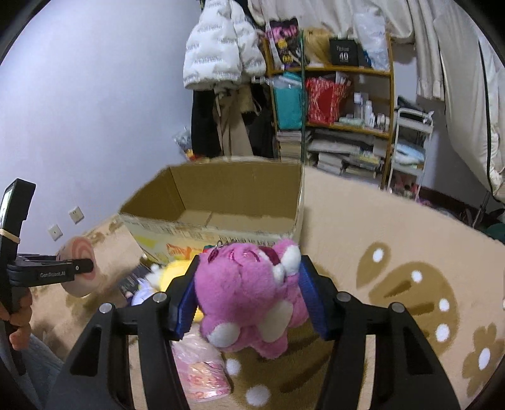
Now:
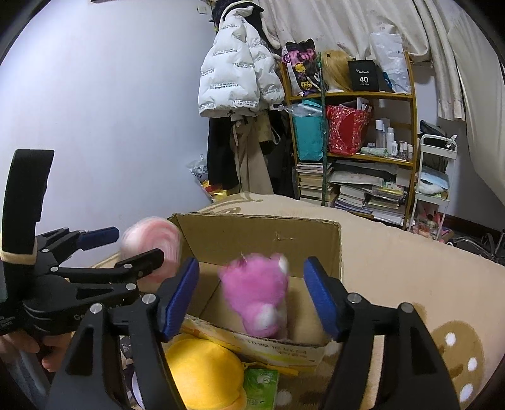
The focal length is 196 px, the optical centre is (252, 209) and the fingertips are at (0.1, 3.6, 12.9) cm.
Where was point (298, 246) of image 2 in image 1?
[271, 186]
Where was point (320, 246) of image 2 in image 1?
[289, 184]
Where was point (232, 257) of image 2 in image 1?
[218, 201]
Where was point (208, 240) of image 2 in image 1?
[196, 187]
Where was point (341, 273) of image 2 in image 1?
[301, 199]
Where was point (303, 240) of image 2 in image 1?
[275, 179]
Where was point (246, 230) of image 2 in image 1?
[229, 175]
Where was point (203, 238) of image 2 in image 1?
[193, 186]
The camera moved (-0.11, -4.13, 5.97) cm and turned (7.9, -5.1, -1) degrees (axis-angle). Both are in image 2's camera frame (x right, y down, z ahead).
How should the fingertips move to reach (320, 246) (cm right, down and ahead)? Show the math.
Same point in image 1: (289, 184)
Lens distortion: too large to triangulate
Depth by eye ~ 23.0 cm
Right of the camera ~ 8.6 cm
Down from the camera ~ 4.7 cm
Offset = (right, down, depth) - fingertips = (8.6, 4.7, 23.0) - (0.1, 3.6, 12.9) = (8.5, 1.1, 10.1) cm
Between the fingers? no
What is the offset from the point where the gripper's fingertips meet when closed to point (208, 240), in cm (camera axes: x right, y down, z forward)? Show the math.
Same point in image 1: (196, 187)
Lens distortion: too large to triangulate
Depth by eye ~ 29.8 cm
Right of the camera ~ -6.9 cm
Down from the camera ~ 4.8 cm
Offset = (right, down, depth) - fingertips = (-6.9, 4.8, 29.8) - (0.1, 3.6, 12.9) = (-7.0, 1.2, 16.9) cm
Between the fingers? no
